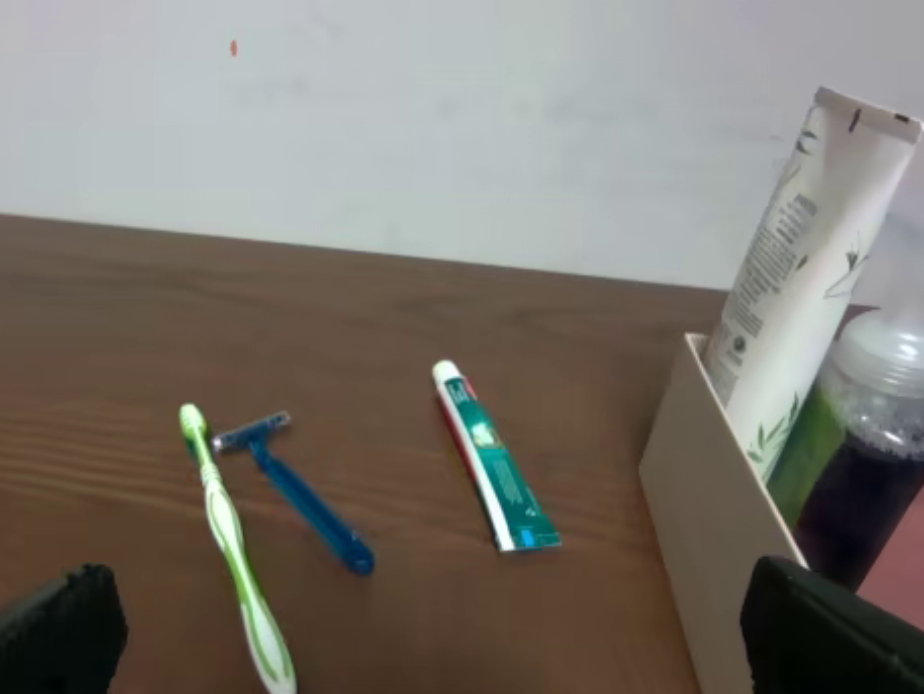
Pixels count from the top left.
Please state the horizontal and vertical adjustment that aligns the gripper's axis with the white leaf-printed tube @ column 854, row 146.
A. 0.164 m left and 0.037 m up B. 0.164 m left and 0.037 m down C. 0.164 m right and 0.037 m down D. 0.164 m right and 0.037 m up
D

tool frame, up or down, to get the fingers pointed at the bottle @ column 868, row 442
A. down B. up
A

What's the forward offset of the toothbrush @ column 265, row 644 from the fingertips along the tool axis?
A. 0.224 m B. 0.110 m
B

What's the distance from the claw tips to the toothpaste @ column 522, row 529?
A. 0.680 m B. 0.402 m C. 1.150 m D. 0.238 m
D

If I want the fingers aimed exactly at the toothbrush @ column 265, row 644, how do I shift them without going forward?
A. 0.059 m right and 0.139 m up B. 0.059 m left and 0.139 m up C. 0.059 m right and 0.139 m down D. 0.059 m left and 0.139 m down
D

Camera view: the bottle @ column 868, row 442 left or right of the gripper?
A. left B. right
B

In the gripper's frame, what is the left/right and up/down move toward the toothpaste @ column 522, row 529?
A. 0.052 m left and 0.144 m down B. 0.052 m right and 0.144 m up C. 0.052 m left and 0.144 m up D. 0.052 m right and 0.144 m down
D

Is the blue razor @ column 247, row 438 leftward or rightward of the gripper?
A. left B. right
A

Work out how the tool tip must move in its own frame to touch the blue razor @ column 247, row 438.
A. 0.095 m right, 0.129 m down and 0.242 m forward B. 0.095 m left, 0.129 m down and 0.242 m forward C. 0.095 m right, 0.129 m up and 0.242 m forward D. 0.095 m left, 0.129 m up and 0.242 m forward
B

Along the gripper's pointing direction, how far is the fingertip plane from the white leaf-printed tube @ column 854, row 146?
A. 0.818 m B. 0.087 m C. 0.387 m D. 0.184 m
D

